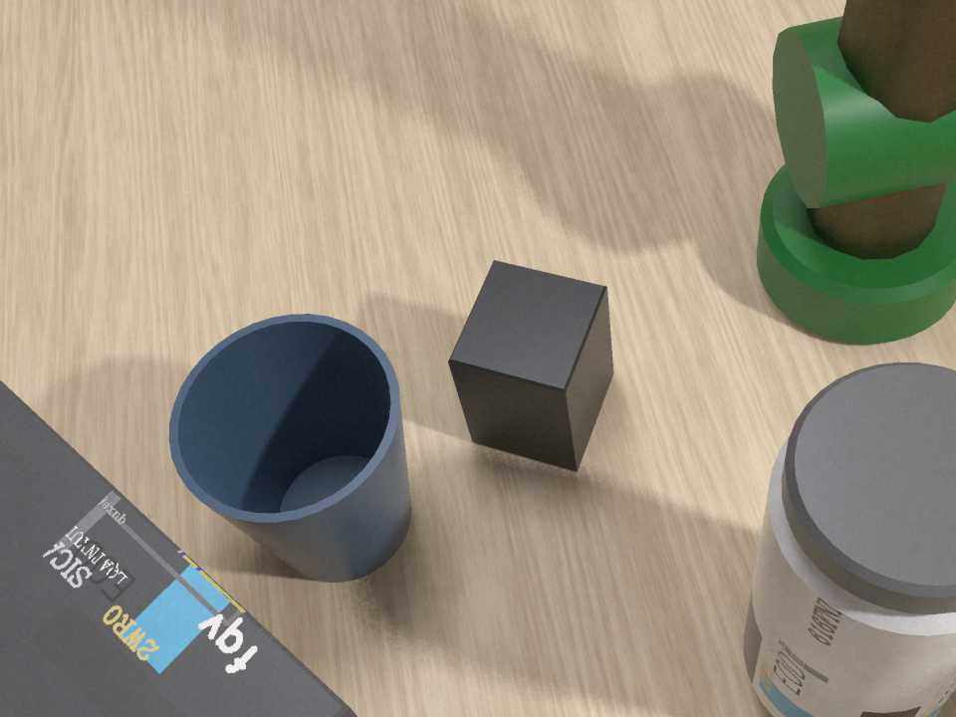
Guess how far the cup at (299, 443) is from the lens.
Roughly 44.1 cm
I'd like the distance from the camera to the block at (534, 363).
Roughly 39.6 cm
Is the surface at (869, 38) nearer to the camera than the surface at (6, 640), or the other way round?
The surface at (6, 640)
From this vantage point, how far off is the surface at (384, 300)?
Roughly 49.3 cm
